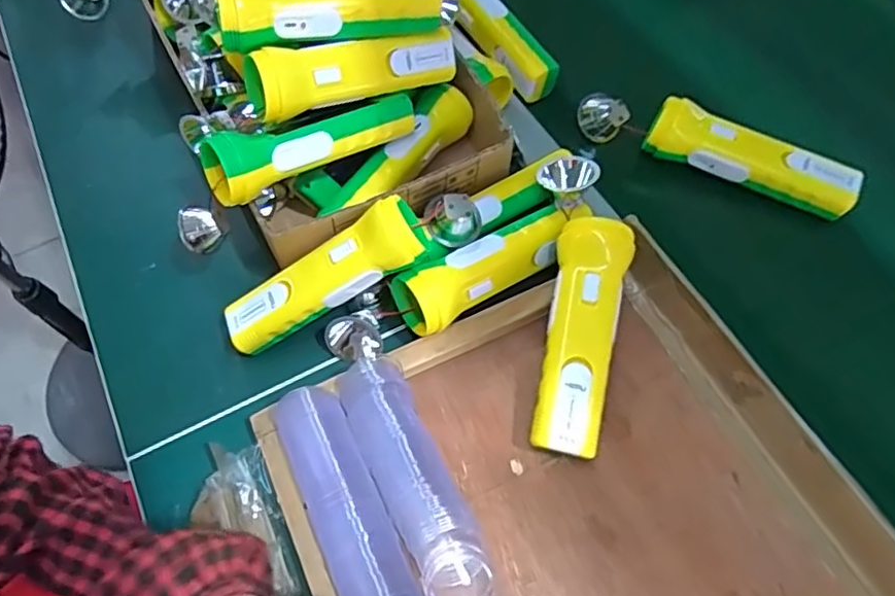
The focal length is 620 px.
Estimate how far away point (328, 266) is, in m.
0.444
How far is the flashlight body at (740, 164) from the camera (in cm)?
51.5
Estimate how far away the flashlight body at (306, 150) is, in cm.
45.4
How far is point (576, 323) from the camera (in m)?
0.411
